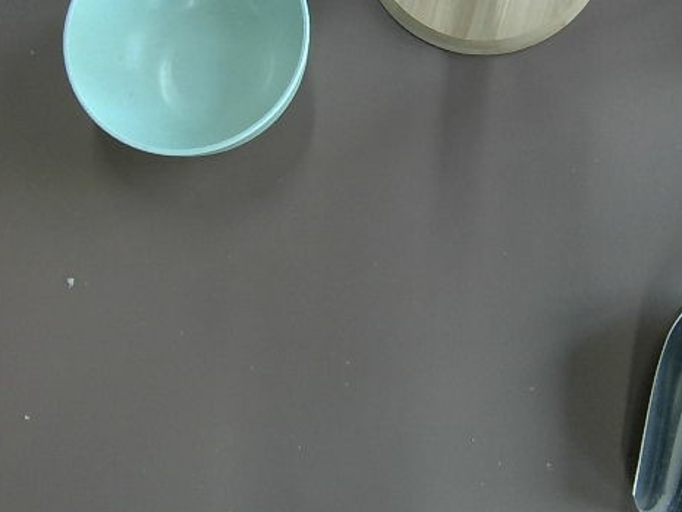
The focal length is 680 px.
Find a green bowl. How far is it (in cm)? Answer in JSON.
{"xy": [188, 34], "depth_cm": 41.2}
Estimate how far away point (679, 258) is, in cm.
38.9
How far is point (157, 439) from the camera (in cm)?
39.0
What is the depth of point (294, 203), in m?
0.41
